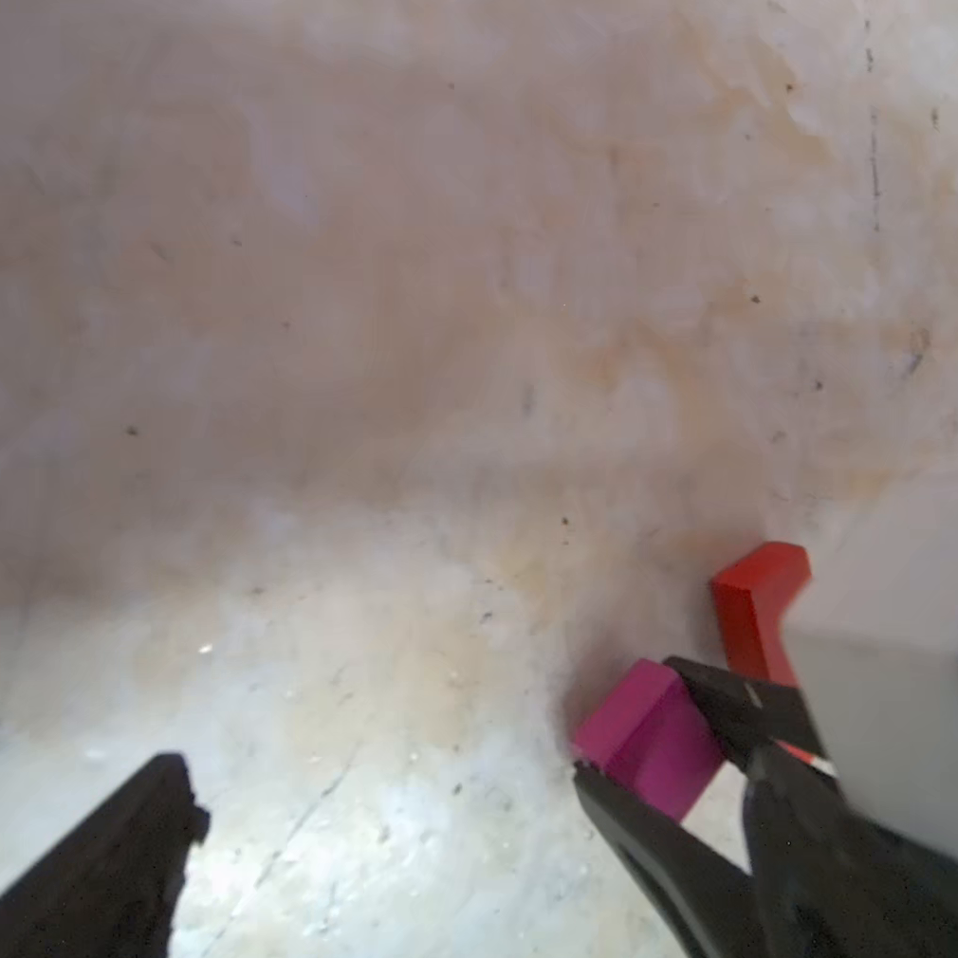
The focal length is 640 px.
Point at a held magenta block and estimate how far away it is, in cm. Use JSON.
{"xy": [637, 732], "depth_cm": 16.1}
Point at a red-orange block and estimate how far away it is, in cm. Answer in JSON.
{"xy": [761, 599], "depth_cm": 18.8}
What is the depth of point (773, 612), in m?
0.189
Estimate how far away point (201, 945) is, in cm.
13.4
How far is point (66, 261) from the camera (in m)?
0.121
